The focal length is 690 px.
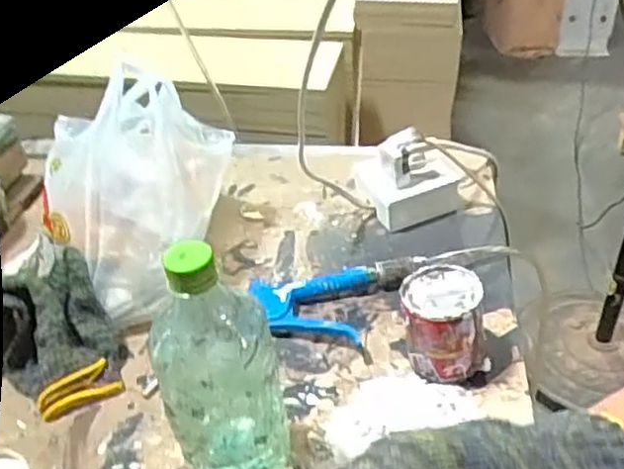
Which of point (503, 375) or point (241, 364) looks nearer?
point (241, 364)

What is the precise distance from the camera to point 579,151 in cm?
270.9

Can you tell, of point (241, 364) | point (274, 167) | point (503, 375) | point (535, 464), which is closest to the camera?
point (535, 464)

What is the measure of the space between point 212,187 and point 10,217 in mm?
294

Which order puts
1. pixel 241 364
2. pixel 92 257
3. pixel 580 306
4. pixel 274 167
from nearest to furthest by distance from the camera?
1. pixel 241 364
2. pixel 92 257
3. pixel 274 167
4. pixel 580 306

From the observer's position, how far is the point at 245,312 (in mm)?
461

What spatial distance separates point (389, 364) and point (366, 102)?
1.423m

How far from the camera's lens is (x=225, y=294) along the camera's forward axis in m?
0.460

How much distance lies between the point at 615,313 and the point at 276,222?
3.879 feet

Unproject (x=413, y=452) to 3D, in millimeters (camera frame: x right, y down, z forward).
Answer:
(33, 71, 225)

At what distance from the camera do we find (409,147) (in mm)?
765

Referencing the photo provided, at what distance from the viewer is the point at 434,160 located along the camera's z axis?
0.800 metres

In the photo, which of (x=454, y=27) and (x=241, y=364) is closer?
(x=241, y=364)

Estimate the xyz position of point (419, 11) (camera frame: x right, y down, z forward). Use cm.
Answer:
(25.3, -52.4, 161.8)

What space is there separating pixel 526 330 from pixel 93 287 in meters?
1.398

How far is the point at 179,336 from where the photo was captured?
43.6 cm

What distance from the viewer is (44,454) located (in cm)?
57.6

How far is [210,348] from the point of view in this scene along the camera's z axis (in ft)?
1.422

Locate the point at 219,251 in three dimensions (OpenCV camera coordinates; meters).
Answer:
(-0.107, 0.020, 0.799)

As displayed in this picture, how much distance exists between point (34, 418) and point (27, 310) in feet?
0.327

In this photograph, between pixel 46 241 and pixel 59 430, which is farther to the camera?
pixel 46 241

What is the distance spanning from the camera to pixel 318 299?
693 millimetres

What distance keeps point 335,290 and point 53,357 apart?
0.883 ft
